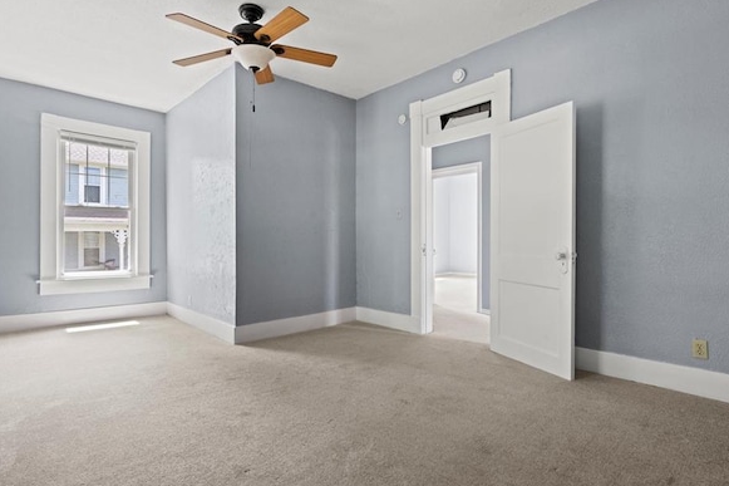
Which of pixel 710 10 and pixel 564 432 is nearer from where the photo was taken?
pixel 564 432

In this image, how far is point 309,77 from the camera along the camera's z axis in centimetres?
442

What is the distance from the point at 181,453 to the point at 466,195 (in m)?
10.1

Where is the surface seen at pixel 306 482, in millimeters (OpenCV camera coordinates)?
(-244, 1011, 1664)

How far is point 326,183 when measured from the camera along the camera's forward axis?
4.82m

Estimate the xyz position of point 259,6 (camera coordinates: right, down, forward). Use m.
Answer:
(-0.80, -1.79, 3.05)

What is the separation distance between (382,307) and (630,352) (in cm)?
254

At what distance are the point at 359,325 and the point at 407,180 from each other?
70.2 inches

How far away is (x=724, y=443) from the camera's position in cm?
202

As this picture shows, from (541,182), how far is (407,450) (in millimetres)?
2265

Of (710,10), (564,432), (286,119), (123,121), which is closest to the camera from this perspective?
(564,432)

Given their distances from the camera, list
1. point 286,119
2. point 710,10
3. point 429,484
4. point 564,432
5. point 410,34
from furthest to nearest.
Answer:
1. point 286,119
2. point 410,34
3. point 710,10
4. point 564,432
5. point 429,484

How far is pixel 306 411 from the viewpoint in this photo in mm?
2364

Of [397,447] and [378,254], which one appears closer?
[397,447]

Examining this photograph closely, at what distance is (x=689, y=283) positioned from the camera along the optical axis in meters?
2.70

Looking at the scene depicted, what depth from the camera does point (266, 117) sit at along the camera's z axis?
427 centimetres

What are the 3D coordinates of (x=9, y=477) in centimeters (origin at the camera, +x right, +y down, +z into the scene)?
(-153, 101, 167)

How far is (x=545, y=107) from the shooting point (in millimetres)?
3387

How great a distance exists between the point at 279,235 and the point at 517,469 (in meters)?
3.23

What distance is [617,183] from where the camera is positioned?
3.00 meters

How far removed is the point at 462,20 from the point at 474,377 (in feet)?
9.32

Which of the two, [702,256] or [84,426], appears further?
[702,256]

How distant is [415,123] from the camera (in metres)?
4.41
